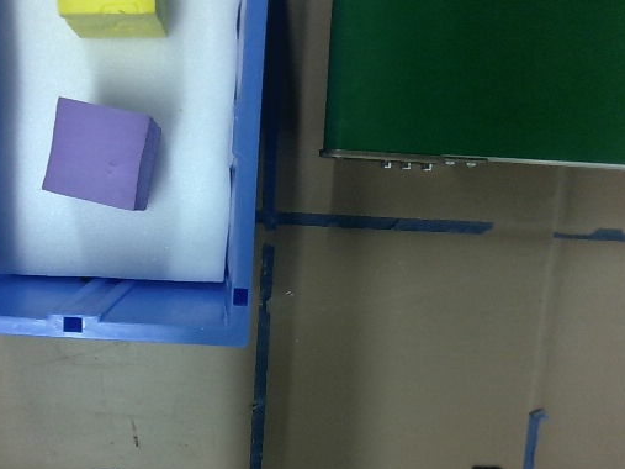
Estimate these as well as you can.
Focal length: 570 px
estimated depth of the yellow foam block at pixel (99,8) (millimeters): 346
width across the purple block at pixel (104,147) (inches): 2.6
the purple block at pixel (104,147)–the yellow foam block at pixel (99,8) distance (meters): 0.083
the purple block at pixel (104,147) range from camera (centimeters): 35.7
